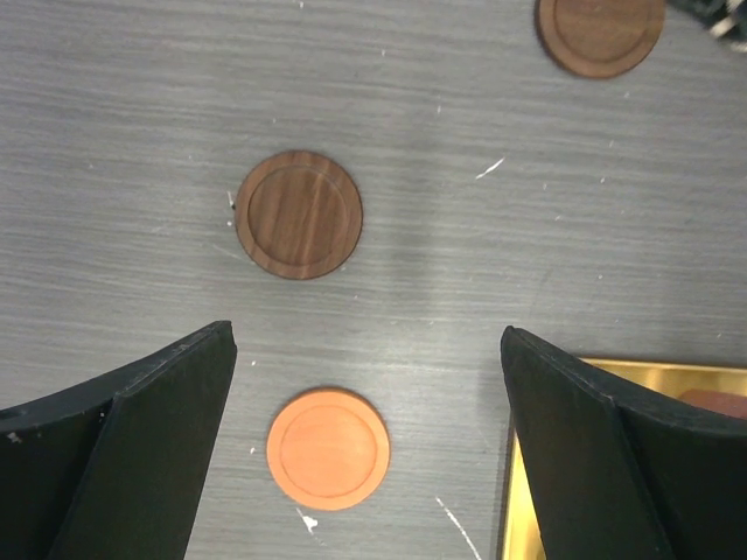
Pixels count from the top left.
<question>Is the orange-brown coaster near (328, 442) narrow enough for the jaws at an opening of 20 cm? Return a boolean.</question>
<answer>true</answer>
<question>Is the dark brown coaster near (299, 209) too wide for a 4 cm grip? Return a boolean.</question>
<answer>true</answer>
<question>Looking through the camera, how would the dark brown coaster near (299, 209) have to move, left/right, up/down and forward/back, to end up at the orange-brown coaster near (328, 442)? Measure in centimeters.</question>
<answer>1.9 right / 16.7 down / 1.0 forward</answer>
